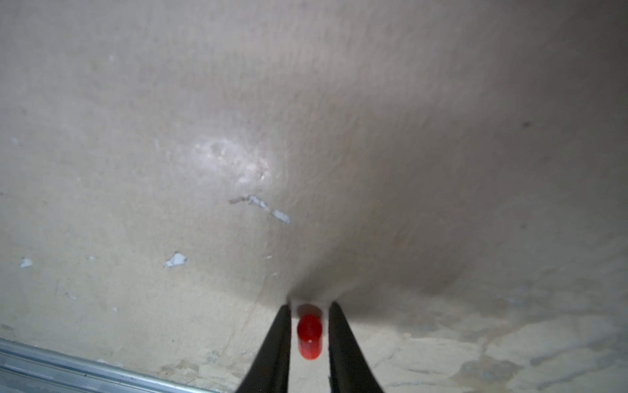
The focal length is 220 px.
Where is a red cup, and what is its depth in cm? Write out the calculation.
Position in the image: (308, 328)
Edge pixels: (309, 314), (309, 359)
Size in pixels = 359 − 314 = 45 px
True size ≈ 1.8 cm
Depth = focal length × true size / size in pixels = 220 × 1.8 / 45 = 8.8 cm
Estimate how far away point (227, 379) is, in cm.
13.8
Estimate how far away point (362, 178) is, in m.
0.069
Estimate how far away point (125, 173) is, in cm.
7.7
